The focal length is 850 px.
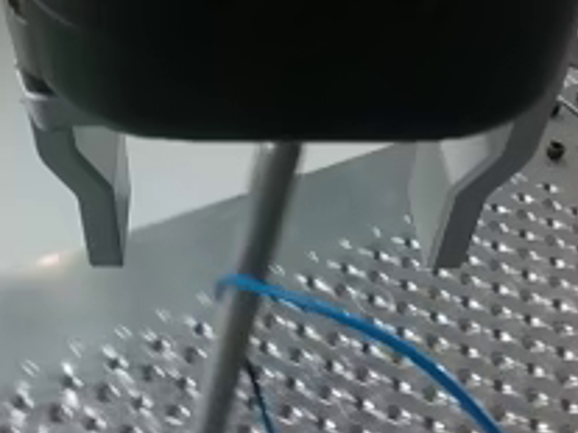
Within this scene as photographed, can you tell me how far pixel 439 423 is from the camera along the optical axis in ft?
1.146

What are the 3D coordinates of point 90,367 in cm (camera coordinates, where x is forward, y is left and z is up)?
(33.1, 7.8, -6.0)

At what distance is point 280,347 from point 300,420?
34mm

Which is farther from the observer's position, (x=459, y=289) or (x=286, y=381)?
(x=459, y=289)

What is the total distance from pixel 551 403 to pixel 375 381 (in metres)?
0.075

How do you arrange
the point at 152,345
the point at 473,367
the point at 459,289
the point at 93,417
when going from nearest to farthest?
the point at 93,417, the point at 152,345, the point at 473,367, the point at 459,289

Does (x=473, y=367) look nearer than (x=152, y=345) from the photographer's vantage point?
No

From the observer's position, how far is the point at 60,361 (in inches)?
12.98

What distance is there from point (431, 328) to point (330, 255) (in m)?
0.056

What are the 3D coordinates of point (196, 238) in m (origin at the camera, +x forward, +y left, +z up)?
(0.391, 0.043, -0.010)

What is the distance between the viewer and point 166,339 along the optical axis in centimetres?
34.8

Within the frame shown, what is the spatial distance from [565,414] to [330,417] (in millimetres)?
101

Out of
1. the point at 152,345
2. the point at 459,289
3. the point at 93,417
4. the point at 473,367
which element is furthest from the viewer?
the point at 459,289

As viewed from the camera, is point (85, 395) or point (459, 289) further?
point (459, 289)

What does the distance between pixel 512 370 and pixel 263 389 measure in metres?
0.111

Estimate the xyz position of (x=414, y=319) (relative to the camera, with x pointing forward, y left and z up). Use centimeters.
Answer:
(38.4, -5.5, -4.6)

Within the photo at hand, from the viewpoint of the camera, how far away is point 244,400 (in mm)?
336

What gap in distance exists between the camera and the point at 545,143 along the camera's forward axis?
0.501 meters

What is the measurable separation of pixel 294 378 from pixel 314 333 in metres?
0.026

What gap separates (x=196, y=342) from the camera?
0.350 m

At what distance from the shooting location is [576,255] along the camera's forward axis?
1.429 ft

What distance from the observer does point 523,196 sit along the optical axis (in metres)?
0.462

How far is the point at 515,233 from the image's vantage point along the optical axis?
0.438 m
